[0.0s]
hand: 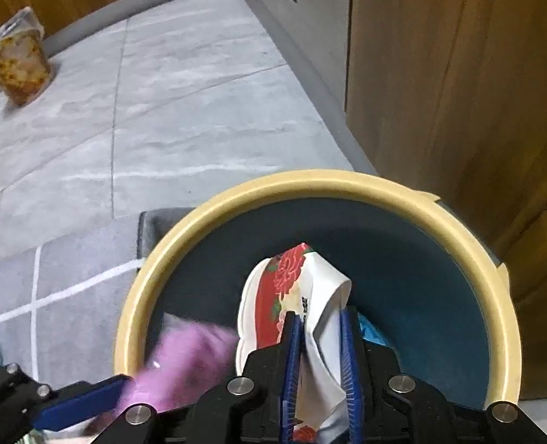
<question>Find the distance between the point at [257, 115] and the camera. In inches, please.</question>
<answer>About 26.5 in.</answer>
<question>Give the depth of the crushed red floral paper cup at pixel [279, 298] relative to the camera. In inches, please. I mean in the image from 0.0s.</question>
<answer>Somewhere near 5.8 in.</answer>
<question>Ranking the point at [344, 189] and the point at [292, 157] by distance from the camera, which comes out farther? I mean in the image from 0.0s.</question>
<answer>The farther one is the point at [292, 157].</answer>
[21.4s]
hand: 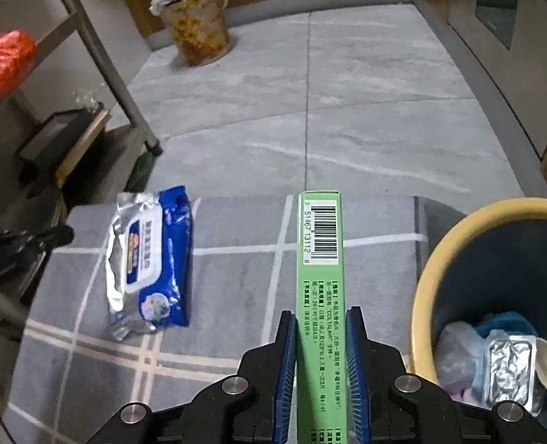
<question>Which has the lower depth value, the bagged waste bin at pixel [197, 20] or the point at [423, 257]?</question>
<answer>The point at [423, 257].</answer>
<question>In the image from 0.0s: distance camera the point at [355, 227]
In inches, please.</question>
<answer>Maybe 10.3 in.</answer>
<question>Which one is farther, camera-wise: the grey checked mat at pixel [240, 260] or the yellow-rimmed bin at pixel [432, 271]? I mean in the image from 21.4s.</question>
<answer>The grey checked mat is the farther one.</answer>
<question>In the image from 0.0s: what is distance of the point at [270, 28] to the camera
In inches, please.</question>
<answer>It's roughly 31.0 in from the lens.</answer>
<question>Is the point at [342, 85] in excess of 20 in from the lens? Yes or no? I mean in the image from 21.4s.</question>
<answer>yes</answer>
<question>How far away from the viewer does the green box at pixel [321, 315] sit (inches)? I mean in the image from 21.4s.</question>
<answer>Approximately 4.7 in.</answer>
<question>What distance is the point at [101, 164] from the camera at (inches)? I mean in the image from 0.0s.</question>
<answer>Depth: 26.6 in.</answer>
